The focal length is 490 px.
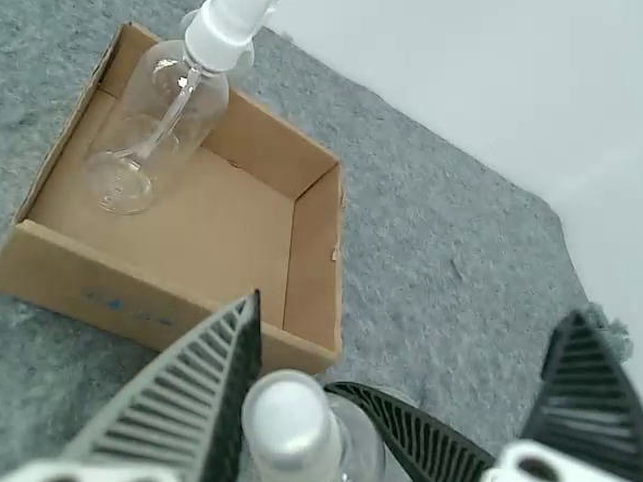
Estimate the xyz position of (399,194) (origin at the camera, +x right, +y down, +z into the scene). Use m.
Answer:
(0.088, -0.052, 0.552)

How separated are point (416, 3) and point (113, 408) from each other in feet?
1.845

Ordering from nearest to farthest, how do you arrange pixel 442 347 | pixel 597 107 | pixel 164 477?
pixel 164 477 → pixel 442 347 → pixel 597 107

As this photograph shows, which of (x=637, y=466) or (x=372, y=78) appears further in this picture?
(x=372, y=78)

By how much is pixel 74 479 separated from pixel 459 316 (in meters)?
0.470

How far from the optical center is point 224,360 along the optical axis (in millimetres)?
104

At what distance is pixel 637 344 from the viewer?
2.042ft

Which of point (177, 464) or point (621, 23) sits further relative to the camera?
point (621, 23)

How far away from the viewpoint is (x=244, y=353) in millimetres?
112

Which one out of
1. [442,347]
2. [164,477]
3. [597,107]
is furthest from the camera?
[597,107]

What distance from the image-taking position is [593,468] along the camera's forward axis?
77 mm

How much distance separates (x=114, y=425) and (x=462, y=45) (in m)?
0.604

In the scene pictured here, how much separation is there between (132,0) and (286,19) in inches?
7.13

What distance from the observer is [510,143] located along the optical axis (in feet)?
2.302

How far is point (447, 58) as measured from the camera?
23.68 inches

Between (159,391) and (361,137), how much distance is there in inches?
19.56

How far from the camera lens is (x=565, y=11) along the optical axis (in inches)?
21.58

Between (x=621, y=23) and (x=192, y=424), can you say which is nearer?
(x=192, y=424)

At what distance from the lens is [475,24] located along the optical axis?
566 mm

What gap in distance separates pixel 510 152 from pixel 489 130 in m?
0.058

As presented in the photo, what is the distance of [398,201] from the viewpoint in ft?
1.781

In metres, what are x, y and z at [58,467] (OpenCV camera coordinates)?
(-0.039, 0.034, 0.073)

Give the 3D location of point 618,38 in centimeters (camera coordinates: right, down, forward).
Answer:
(34.5, -23.5, 57.3)
